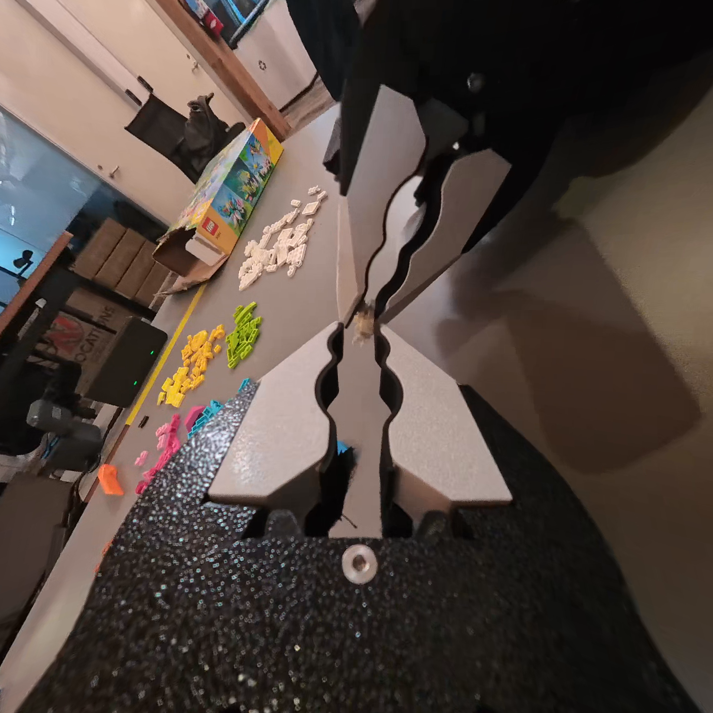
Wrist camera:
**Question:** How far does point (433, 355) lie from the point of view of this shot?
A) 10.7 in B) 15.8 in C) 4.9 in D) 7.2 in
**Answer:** D)

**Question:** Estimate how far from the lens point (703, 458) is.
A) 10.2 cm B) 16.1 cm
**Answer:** A)

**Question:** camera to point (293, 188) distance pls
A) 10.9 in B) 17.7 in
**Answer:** B)

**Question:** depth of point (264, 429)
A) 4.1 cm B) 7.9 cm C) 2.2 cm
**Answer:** B)

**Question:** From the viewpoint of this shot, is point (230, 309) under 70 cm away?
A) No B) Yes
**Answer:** B)

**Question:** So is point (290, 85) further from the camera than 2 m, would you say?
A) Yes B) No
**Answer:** A)

